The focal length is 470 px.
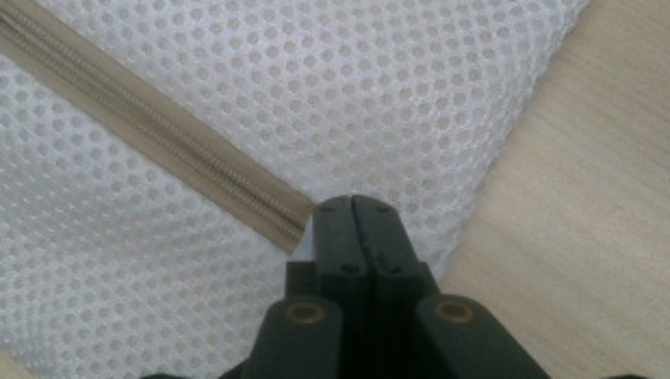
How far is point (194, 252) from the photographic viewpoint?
0.322 ft

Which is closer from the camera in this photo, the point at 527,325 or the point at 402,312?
the point at 402,312

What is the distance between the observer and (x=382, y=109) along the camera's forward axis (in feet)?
0.330

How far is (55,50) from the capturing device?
12.5 centimetres

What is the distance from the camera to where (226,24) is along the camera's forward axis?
0.120 meters

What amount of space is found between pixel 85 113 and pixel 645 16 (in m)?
0.138

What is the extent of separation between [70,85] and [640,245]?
14.6 cm

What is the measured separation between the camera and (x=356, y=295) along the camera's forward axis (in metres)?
0.071

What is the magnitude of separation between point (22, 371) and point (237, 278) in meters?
0.071

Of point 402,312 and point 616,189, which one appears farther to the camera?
point 616,189

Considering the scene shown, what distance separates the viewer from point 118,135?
0.120 metres

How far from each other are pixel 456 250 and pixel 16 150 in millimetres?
113

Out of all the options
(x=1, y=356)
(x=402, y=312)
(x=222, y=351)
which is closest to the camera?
(x=402, y=312)

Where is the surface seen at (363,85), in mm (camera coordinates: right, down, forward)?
(6, -22, 104)

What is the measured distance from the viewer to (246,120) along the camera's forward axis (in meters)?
0.118

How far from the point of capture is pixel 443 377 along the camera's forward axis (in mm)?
57

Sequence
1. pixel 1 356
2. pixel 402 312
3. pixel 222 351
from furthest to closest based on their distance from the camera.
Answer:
pixel 1 356, pixel 222 351, pixel 402 312

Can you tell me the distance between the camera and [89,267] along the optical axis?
11.8 centimetres

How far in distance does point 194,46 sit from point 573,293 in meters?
0.108

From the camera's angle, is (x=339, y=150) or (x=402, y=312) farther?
(x=339, y=150)

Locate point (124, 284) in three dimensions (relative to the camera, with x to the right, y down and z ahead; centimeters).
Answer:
(-5.4, 2.4, 11.7)

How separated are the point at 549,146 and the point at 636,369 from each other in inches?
2.08

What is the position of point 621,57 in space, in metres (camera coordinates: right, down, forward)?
(0.066, -0.031, 0.114)
